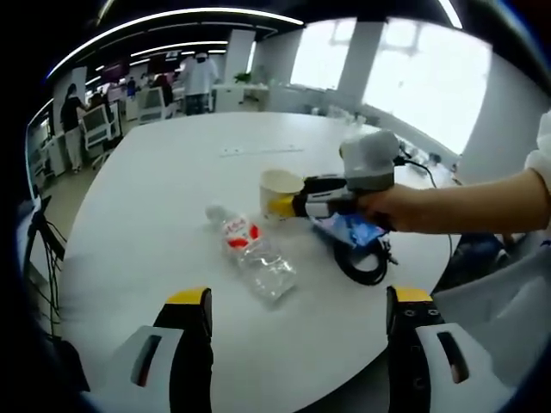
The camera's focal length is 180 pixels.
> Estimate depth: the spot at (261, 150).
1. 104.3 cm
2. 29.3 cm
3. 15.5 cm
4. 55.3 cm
4
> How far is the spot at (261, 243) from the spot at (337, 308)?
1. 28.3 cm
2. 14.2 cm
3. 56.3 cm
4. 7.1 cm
2
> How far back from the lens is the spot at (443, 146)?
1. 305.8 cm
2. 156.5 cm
2
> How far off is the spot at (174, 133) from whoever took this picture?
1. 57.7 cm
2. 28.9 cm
1
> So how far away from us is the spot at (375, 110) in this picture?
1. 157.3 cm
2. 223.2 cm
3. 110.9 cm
2
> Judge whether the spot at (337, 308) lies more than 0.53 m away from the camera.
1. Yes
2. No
2
